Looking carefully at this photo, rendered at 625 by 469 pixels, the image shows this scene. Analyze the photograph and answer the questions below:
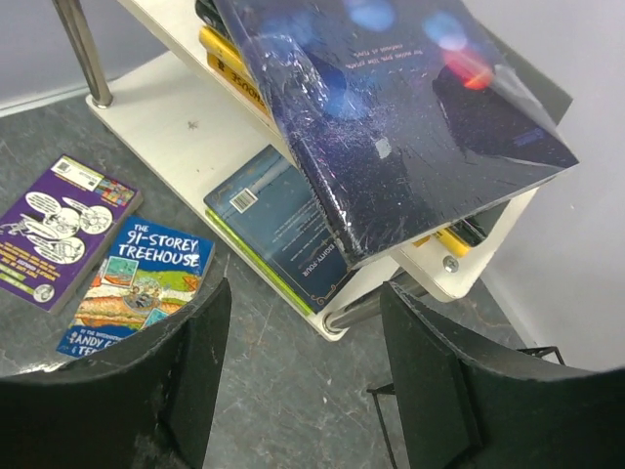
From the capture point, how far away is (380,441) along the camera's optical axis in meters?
0.54

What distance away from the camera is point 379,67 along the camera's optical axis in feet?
0.67

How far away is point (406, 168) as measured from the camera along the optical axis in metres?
0.18

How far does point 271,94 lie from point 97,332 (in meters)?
0.43

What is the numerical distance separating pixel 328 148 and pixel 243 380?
434 millimetres

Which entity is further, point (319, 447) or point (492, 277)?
point (492, 277)

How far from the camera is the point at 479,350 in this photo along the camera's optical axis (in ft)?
0.26

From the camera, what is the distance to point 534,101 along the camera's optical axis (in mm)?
224

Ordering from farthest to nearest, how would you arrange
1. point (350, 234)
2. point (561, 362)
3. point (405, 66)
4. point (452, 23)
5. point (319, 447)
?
point (319, 447), point (561, 362), point (452, 23), point (405, 66), point (350, 234)

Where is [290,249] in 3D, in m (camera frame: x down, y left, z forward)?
(0.019, 0.026, 0.495)

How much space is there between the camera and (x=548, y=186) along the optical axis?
0.54 metres

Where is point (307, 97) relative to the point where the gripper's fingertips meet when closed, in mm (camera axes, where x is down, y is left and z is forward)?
(-88, 0, 37)

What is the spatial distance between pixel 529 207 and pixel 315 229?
333 mm

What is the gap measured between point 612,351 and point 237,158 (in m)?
0.63

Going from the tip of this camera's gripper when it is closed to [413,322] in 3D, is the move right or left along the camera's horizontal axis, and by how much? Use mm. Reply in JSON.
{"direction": "right", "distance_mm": 29}

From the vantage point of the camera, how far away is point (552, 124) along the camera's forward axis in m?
0.22

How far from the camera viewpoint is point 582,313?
0.57 meters

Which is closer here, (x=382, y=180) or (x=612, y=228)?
(x=382, y=180)

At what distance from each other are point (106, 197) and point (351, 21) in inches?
18.20

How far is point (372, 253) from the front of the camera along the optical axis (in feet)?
0.55

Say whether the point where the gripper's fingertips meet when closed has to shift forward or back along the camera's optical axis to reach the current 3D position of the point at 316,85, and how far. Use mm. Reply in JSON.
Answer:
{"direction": "forward", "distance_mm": 41}

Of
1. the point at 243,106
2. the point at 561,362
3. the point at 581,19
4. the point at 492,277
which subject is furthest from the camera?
the point at 492,277

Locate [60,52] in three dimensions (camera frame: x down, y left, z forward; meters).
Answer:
(-0.291, 0.398, 0.600)

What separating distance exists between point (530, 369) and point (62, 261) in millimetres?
571

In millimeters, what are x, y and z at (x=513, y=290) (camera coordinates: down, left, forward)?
(98, -357, 669)

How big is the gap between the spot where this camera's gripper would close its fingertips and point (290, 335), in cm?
43.3

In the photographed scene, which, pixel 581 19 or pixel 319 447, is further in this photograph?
pixel 319 447
